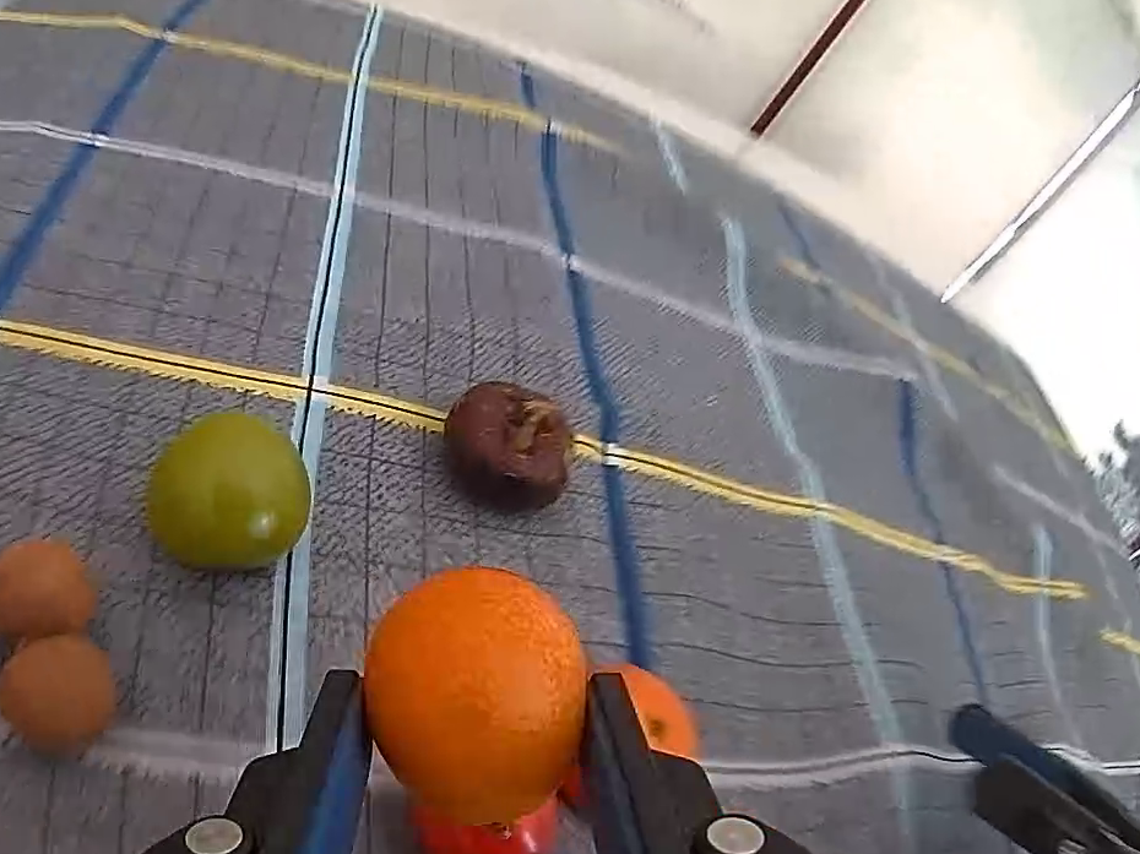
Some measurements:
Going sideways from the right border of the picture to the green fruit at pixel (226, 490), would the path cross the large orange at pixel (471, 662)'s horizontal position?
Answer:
yes
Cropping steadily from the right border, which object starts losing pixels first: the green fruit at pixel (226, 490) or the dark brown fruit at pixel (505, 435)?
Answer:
the dark brown fruit
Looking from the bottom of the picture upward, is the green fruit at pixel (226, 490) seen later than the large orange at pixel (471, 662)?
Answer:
yes
